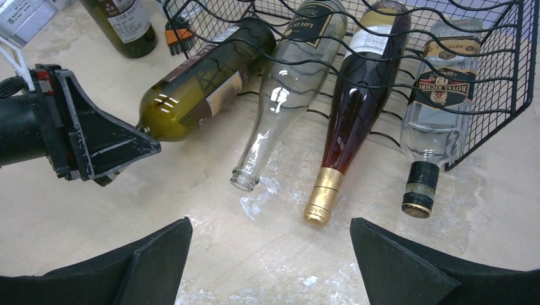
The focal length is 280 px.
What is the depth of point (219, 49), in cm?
35.5
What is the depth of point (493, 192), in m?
0.344
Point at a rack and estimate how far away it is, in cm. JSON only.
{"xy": [499, 68], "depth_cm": 42.2}
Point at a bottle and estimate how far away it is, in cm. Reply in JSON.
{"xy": [291, 82], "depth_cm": 34.6}
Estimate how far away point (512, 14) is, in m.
0.352
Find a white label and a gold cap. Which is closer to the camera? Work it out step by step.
White label: at (366, 42), depth ~ 35.5 cm
Gold cap: at (318, 212), depth ~ 30.1 cm
Compare the depths: 30.1 < 35.5
Closer to the camera: gold cap
